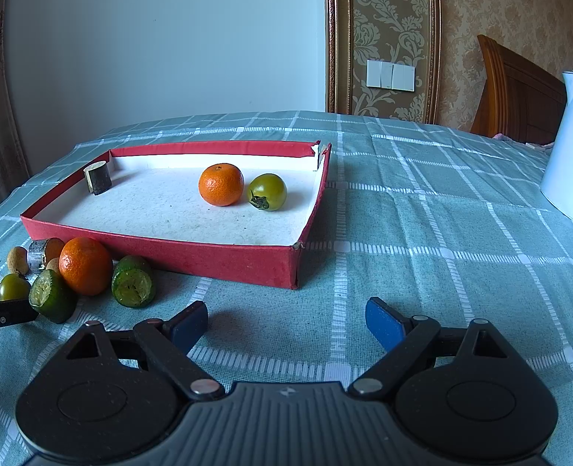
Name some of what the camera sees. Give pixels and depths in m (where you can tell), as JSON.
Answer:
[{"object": "wooden headboard", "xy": [520, 98]}, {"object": "checked green tablecloth", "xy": [420, 251], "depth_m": 0.198}]

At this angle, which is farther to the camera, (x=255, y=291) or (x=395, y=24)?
(x=395, y=24)

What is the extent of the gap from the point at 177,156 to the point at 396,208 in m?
0.27

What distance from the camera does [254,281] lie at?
0.17 meters

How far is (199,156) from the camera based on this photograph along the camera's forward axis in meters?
0.33

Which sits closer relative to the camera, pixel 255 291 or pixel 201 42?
pixel 255 291

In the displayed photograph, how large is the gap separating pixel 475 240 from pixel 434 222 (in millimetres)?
43

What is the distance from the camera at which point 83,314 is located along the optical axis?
0.15 meters

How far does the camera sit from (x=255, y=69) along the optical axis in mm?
753

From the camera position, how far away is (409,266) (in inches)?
7.27

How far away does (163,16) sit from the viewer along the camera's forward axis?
0.60 metres

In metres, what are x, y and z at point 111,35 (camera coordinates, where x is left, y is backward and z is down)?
(0.573, -0.597, -0.651)

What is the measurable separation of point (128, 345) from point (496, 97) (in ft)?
3.75

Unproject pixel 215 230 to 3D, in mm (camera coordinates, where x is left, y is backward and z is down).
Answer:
(59, -225, -2)

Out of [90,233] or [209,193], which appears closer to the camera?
[90,233]

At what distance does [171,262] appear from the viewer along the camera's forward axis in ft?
0.57

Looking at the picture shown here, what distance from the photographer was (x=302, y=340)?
0.461ft

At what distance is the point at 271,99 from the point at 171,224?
0.72 metres
